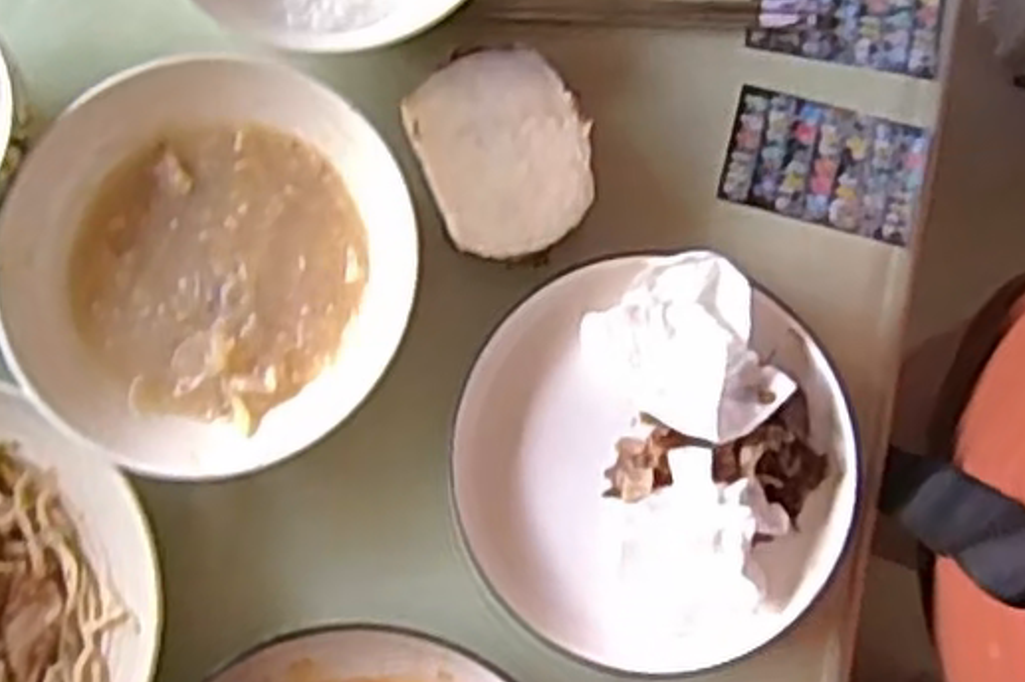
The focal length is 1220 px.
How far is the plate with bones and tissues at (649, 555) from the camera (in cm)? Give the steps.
Endpoints: (654, 253), (654, 676)
Physical size ≈ 18.3 cm
Apparent size = 676 - 253 = 423 px
Depth = focal length × physical size / apparent size = 1220 × 18.3 / 423 = 52.8 cm
